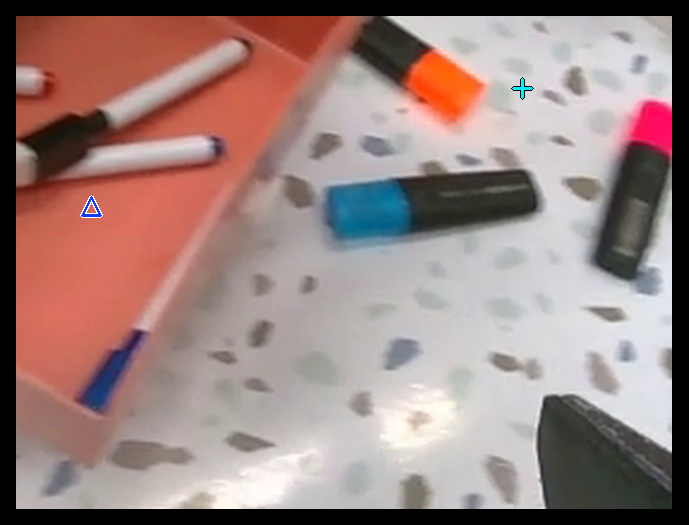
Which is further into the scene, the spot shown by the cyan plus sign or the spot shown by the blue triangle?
the spot shown by the cyan plus sign

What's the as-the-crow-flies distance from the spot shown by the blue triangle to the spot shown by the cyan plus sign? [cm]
approx. 26.5 centimetres

